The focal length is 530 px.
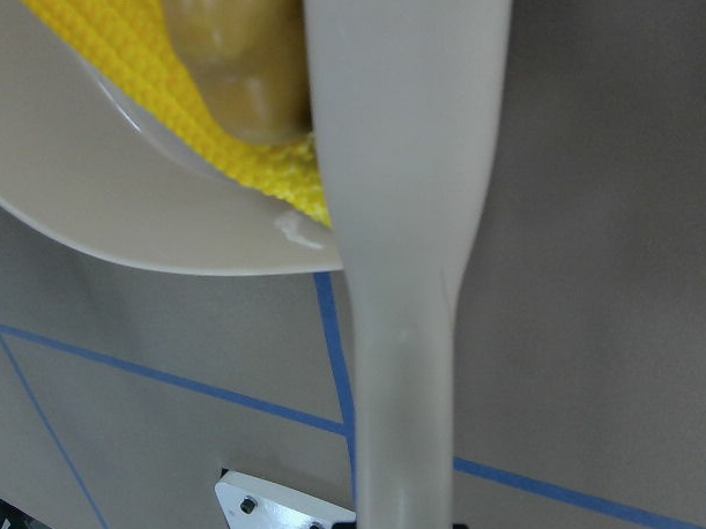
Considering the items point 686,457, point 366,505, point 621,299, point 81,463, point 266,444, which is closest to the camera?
point 366,505

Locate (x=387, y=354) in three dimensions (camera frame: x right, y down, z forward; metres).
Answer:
(0.008, 0.020, 0.116)

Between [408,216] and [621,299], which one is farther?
[621,299]

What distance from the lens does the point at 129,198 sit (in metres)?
0.23

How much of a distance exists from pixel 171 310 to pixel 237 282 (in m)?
0.07

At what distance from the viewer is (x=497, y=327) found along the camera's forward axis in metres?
0.24

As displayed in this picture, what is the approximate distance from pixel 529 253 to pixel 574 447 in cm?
10.3

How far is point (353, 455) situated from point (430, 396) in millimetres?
241

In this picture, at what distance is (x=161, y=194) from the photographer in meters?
0.23

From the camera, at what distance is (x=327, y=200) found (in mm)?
121

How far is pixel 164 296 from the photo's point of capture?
349 mm

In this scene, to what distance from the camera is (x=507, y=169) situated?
0.20 m

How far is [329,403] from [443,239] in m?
0.23

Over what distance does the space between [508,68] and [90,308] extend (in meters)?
0.35

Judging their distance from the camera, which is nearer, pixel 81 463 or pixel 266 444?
pixel 266 444

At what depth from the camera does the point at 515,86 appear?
183 mm

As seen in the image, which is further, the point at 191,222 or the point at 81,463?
the point at 81,463

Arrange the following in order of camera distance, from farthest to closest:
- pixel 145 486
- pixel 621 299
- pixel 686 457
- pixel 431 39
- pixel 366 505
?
pixel 145 486, pixel 686 457, pixel 621 299, pixel 366 505, pixel 431 39

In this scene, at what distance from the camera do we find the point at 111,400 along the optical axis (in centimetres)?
46.6

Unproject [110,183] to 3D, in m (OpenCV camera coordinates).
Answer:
(-0.104, -0.035, 0.230)

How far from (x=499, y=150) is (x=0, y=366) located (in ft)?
1.87

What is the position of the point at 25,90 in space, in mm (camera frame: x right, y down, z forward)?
(-135, -72, 220)

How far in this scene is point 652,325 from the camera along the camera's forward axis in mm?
203
